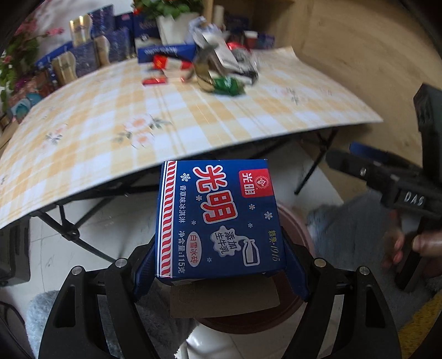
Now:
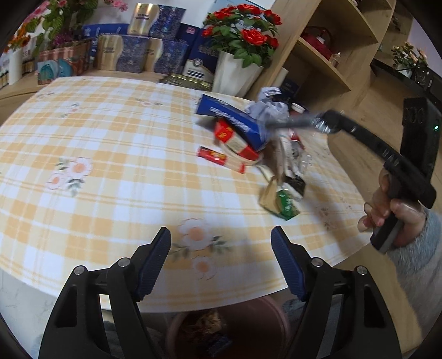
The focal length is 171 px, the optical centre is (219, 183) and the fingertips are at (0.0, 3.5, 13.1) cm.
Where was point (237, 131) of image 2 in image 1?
[172, 56]
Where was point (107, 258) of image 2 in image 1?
[74, 161]
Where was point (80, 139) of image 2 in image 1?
[58, 119]
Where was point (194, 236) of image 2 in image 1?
[137, 124]
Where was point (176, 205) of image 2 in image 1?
[124, 114]
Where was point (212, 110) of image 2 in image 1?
[145, 53]
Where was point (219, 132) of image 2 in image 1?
[156, 64]
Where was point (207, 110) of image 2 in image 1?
[144, 56]
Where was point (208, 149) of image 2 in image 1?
[151, 77]
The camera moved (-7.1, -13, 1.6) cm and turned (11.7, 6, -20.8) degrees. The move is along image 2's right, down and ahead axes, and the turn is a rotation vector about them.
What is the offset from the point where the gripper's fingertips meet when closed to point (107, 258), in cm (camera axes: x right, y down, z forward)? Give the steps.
In image 1: (74, 161)
Lens distortion: too large to triangulate
Depth by eye ~ 12.2 cm
Right of the camera ~ -10.4 cm
Down from the camera ~ 6.9 cm
Offset = (right, down, depth) - fingertips = (-10.4, 6.9, 12.2) - (0.0, 3.5, 13.1) = (-10.4, 3.4, -0.9) cm
Between the fingers? no
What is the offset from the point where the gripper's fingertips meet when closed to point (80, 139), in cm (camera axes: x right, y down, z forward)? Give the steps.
In image 1: (58, 119)
Lens distortion: too large to triangulate
Depth by eye ~ 19.1 cm
Right of the camera ~ -21.6 cm
Down from the camera ~ -6.9 cm
Offset = (right, down, depth) - fingertips = (-21.6, -6.9, 19.1) - (0.0, 3.5, 13.1) = (-21.6, -10.4, 6.0) cm
Between the fingers? no
